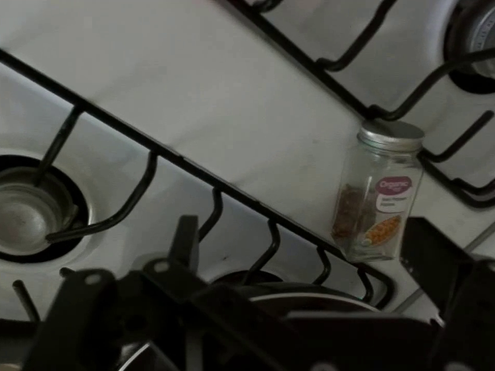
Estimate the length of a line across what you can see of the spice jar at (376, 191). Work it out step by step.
True size ≈ 5.4 cm
Edge pixels: (340, 181), (413, 202)
Size in pixels = √((413 − 340)² + (202 − 181)²) = 76 px
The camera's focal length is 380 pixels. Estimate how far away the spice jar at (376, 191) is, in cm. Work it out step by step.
Depth = focal length × true size ÷ size in pixels = 380 × 5.4 ÷ 76 = 27.0 cm
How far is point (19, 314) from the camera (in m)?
0.347
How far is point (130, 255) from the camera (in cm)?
34.3
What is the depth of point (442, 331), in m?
0.079
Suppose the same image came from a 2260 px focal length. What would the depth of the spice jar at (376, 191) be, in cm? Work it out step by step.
Depth = focal length × true size ÷ size in pixels = 2260 × 5.4 ÷ 76 = 160.6 cm
